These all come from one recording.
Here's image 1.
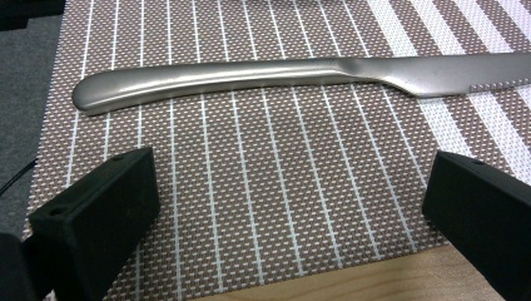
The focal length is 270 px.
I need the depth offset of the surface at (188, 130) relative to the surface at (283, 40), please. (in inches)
-0.8 inches.
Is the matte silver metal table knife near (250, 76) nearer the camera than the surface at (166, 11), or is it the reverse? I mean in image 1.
The matte silver metal table knife near (250, 76).
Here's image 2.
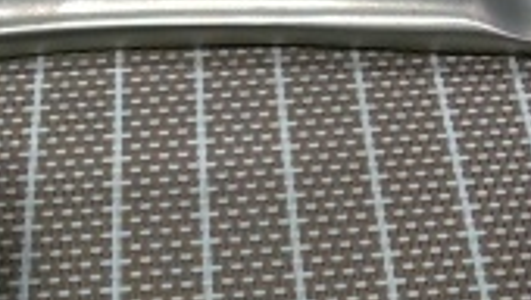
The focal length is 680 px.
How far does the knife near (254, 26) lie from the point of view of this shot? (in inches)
4.2 inches.
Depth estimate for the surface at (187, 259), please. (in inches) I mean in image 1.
3.5 inches.
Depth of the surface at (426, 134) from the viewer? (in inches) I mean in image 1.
4.2 inches.
